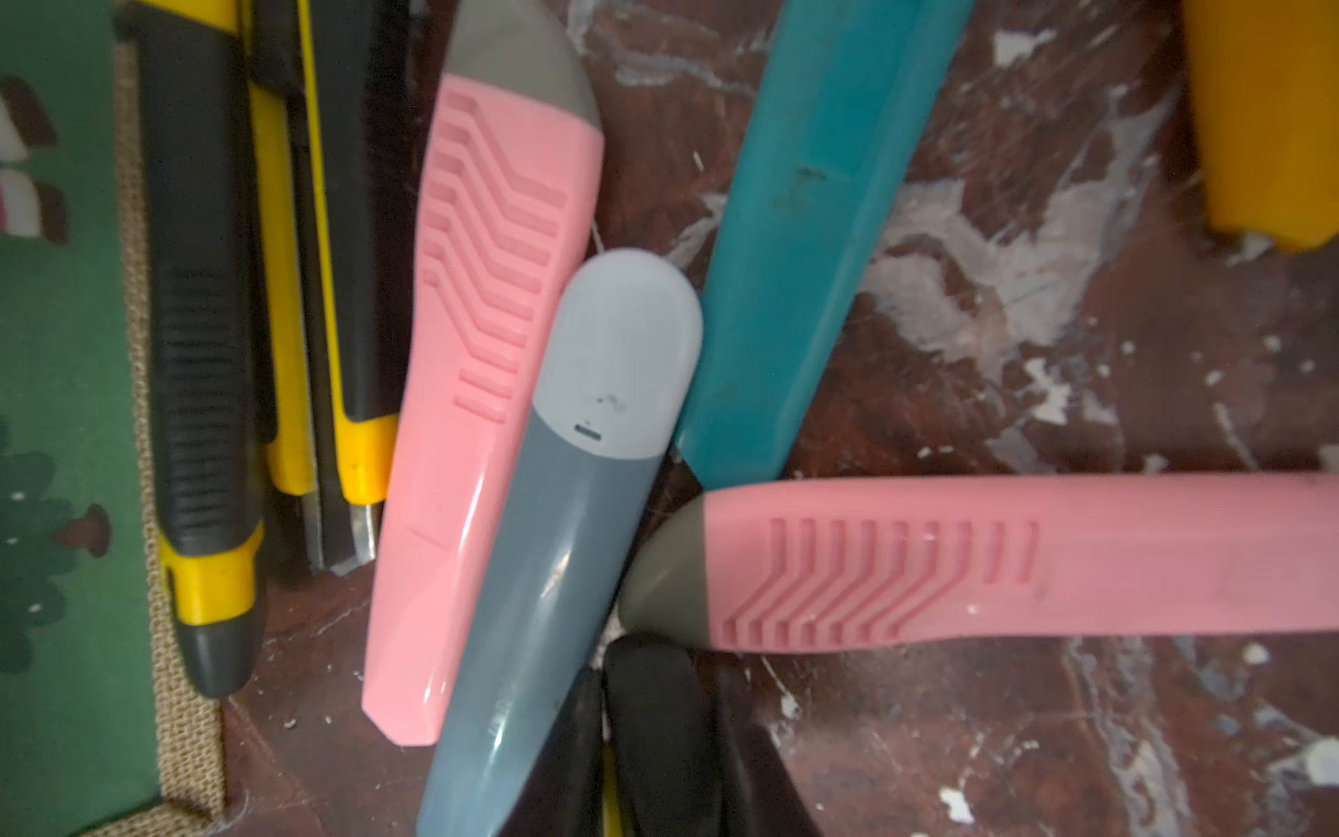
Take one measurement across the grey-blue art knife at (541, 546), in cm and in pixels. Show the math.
True size: about 2.7 cm
Edge pixels: (496, 534), (622, 569)
Apparent size = sqrt((622 - 496)^2 + (569 - 534)^2) = 131 px
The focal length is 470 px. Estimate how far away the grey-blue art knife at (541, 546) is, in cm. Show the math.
Depth = focal length * true size / apparent size = 470 * 2.7 / 131 = 9.7 cm
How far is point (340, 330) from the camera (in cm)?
9.7
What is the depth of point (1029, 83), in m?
0.083
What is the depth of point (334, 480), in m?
0.109
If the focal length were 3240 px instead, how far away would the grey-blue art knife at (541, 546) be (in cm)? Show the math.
Depth = focal length * true size / apparent size = 3240 * 2.7 / 131 = 66.8 cm
